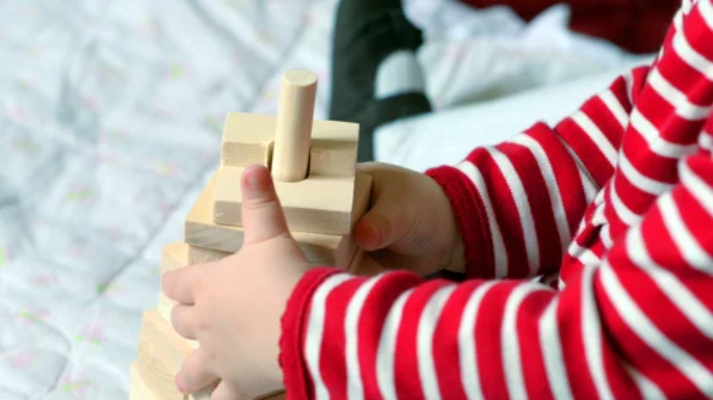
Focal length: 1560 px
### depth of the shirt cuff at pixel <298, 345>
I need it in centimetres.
56.1 cm.

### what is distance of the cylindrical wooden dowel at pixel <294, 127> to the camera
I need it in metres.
0.583 m.

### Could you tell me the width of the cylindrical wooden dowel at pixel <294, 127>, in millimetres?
13 mm.

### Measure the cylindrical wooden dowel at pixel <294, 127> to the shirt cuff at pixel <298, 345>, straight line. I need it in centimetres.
8.4 cm.

